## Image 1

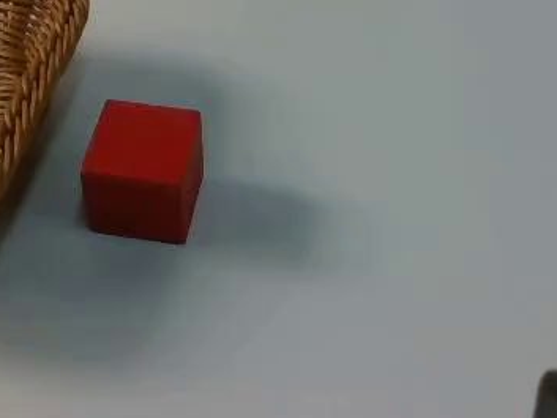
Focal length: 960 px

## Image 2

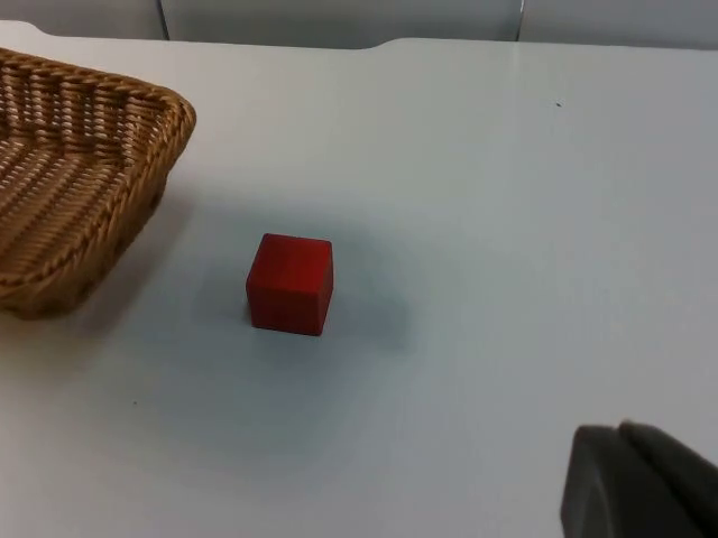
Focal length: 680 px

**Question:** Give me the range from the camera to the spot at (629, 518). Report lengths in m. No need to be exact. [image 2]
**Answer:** 0.09

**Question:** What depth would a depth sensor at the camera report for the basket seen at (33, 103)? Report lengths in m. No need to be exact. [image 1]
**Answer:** 0.47

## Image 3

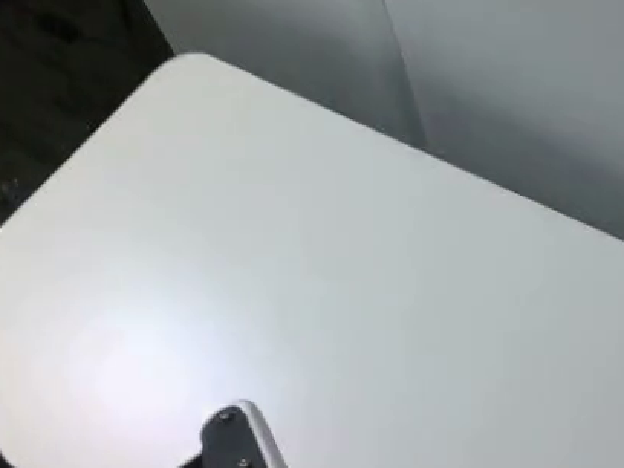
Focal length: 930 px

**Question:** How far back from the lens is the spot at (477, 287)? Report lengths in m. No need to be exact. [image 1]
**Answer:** 0.47

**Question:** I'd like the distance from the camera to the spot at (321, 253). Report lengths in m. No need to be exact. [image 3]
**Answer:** 0.70

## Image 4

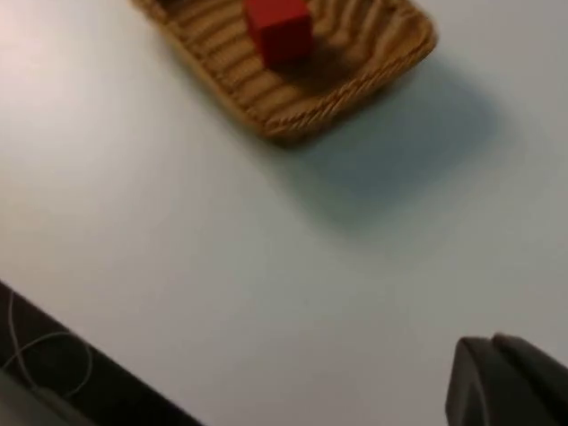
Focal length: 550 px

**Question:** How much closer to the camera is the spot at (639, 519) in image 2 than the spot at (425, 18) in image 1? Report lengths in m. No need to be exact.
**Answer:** 0.51

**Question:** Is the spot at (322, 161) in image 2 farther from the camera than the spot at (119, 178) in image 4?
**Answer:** Yes

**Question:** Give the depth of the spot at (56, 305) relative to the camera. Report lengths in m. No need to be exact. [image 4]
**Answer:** 0.42

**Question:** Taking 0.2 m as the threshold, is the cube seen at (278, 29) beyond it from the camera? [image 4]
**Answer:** Yes

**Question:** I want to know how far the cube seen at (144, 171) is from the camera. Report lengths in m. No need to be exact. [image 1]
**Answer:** 0.45

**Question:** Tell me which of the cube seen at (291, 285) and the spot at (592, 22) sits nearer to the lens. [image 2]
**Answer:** cube seen at (291, 285)

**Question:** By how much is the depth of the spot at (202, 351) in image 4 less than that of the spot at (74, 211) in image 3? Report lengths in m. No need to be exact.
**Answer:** 0.40

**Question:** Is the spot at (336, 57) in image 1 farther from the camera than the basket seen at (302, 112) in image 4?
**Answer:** Yes

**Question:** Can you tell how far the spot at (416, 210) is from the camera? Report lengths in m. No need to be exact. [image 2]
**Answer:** 0.57

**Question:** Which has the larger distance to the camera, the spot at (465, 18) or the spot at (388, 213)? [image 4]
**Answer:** spot at (465, 18)

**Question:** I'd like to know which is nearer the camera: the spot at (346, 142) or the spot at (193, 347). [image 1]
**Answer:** spot at (193, 347)

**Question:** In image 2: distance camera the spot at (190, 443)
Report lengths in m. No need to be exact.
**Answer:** 0.42

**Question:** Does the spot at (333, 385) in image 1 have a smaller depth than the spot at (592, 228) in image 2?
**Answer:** Yes

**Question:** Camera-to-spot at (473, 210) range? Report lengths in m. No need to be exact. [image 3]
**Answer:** 0.68

